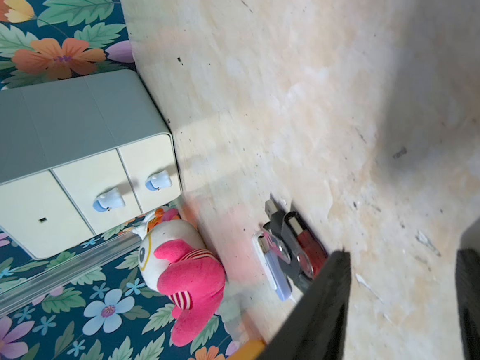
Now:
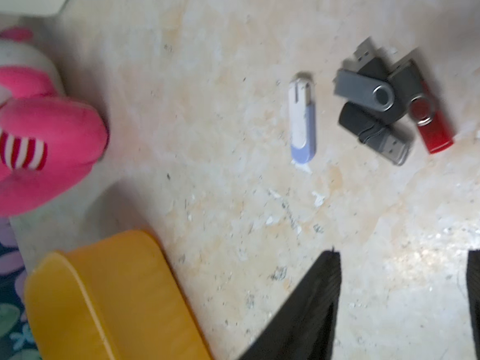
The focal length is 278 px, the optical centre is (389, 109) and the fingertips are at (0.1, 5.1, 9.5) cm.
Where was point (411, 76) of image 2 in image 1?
[290, 232]
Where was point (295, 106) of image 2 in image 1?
[260, 256]
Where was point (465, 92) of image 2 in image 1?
[332, 237]
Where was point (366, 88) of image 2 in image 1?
[275, 244]
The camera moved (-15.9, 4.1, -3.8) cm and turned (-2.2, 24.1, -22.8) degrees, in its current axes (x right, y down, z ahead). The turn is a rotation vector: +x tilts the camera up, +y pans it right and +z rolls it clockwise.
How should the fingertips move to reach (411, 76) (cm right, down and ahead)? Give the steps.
Match in image 1: (290, 232)
Lens distortion: small
Corrected for the turn = (290, 232) rotated by (2.2, -24.1, 22.8) degrees = (71, 168)
Disparity in x = 71 − 411 = -340 px
Pixels from centre = 71 − 389 = -318 px
Depth = (focal length × move right − pixels from centre × move ahead) ÷ disparity = (278 × (-15.9) − (-318) × (-3.8)) ÷ (-340) = (-4420.2 − 1208.4) ÷ (-340) = -5628.6 ÷ (-340) = 16.6 cm
Right of the camera = (x − centre x) × depth ÷ focal length = (411 − 389) × 16.6 ÷ 278 = 1.3 cm
Down from the camera = (y − centre y) × depth ÷ focal length = (76 − 109) × 16.6 ÷ 278 = -2.0 cm
Offset = (right, down, depth) − fingertips = (1.3, -2.0, 16.6) − (0.1, 5.1, 9.5) = (1.2, -7.1, 7.1) cm
Would closing now pinch that exact spot? no
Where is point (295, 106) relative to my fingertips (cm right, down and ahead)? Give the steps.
Match in image 1: (260, 256)
Lens distortion: small
Corrected for the turn = (260, 256) rotated by (2.2, -24.1, 22.8) degrees = (0, 188)
Disparity in x = 0 − 295 = -295 px
Pixels from centre = 0 − 389 = -389 px
Depth = (focal length × move right − pixels from centre × move ahead) ÷ disparity = (278 × (-15.9) − (-389) × (-3.8)) ÷ (-295) = (-4420.2 − 1478.2) ÷ (-295) = -5898.4 ÷ (-295) = 20.0 cm
Right of the camera = (x − centre x) × depth ÷ focal length = (295 − 389) × 20.0 ÷ 278 = -6.8 cm
Down from the camera = (y − centre y) × depth ÷ focal length = (106 − 109) × 20.0 ÷ 278 = -0.2 cm
Offset = (right, down, depth) − fingertips = (-6.8, -0.2, 20.0) − (0.1, 5.1, 9.5) = (-6.9, -5.3, 10.5) cm
Would closing now pinch that exact spot? no
